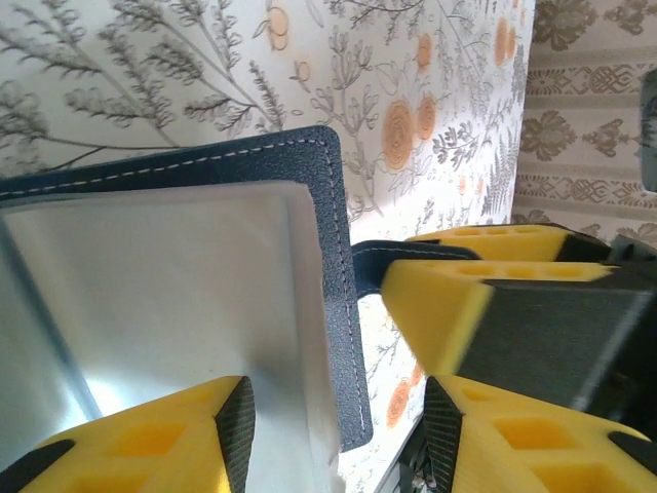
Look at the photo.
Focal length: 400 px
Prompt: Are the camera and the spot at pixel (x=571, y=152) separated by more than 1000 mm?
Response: No

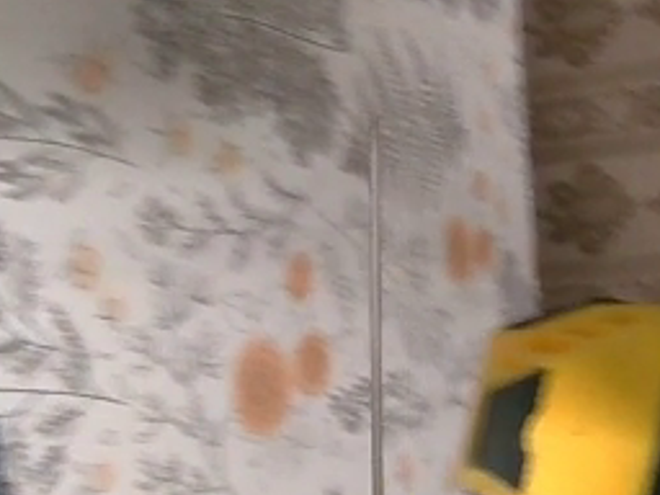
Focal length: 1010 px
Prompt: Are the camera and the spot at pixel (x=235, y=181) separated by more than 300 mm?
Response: Yes

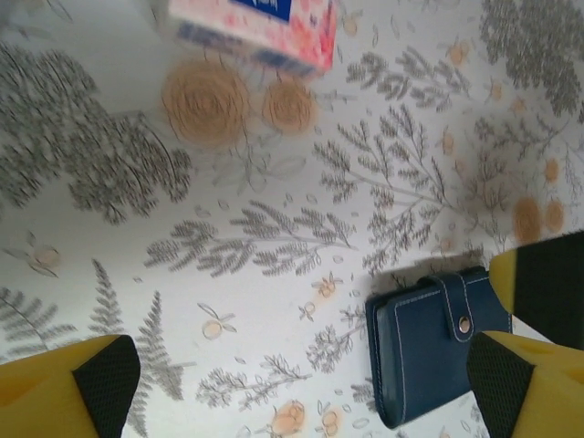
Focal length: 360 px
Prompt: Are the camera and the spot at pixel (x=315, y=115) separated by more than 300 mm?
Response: No

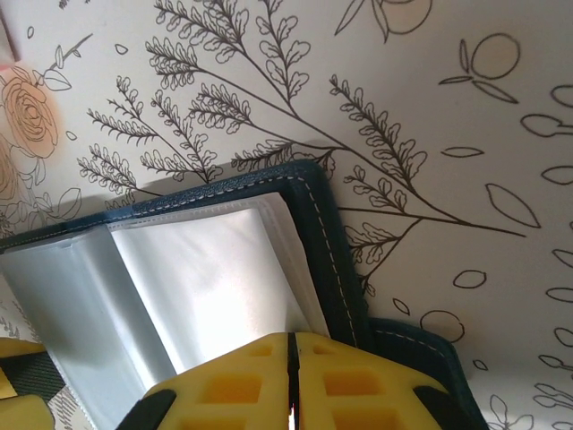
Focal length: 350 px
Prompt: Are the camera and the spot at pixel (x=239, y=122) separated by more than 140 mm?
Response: No

